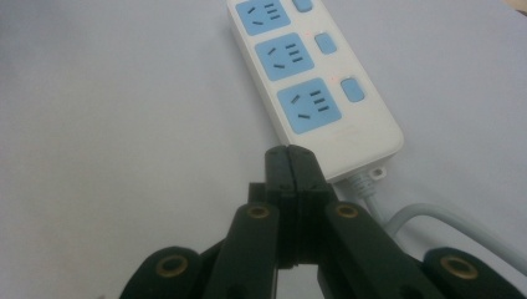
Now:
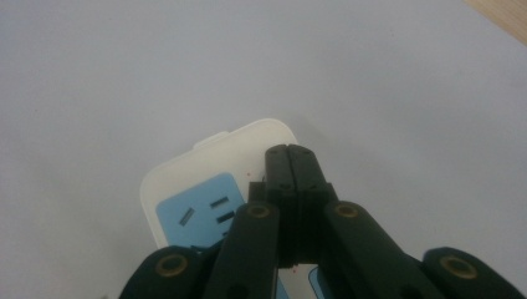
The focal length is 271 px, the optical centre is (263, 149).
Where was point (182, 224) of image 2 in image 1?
[248, 13]
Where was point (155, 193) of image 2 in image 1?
[235, 0]
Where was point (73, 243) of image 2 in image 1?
[175, 46]
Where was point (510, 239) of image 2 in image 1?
[439, 63]
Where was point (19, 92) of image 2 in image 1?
out of view
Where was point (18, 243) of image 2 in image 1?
[143, 44]
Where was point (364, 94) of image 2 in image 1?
out of view
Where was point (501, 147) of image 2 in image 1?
[436, 19]
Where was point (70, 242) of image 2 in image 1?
[173, 46]
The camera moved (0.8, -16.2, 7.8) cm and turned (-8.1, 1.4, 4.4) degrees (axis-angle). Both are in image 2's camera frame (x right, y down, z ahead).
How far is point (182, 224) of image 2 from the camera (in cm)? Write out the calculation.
In image 1: (248, 13)
Lens distortion: small
With the camera's turn undone = (248, 13) rotated by (8.1, -1.4, -4.4) degrees = (227, -37)
Parallax in y = -37 - 224 = -261 px
Pixels from centre = -37 - 149 = -186 px
Depth = (focal length * move down - pixels from centre * move ahead) / parallax = (271 * (-16.2) - (-186) * 7.8) / (-261) = (-4390.2 - (-1450.8)) / (-261) = -2939.4 / (-261) = 11.3 cm
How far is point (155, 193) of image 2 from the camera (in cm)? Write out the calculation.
In image 1: (235, 0)
Lens distortion: small
With the camera's turn undone = (235, 0) rotated by (8.1, -1.4, -4.4) degrees = (211, -52)
Parallax in y = -52 - 193 = -245 px
Pixels from centre = -52 - 149 = -201 px
Depth = (focal length * move down - pixels from centre * move ahead) / parallax = (271 * (-16.2) - (-201) * 7.8) / (-245) = (-4390.2 - (-1567.8)) / (-245) = -2822.4 / (-245) = 11.5 cm
